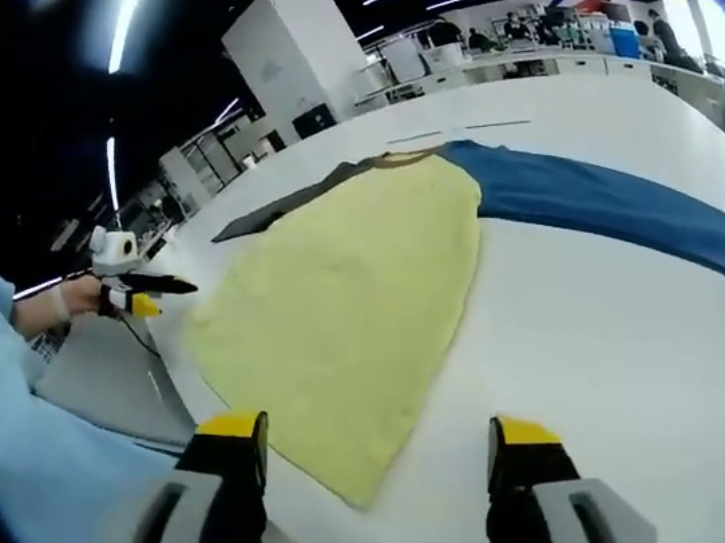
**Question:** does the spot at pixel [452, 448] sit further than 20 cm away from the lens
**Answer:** no

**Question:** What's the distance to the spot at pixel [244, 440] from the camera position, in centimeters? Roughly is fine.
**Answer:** 8

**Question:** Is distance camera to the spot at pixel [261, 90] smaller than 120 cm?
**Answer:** no

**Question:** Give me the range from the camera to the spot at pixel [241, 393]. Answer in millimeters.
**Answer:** 199

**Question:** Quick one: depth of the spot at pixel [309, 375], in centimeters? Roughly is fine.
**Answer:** 18

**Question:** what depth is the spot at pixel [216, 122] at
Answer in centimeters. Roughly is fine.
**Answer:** 465

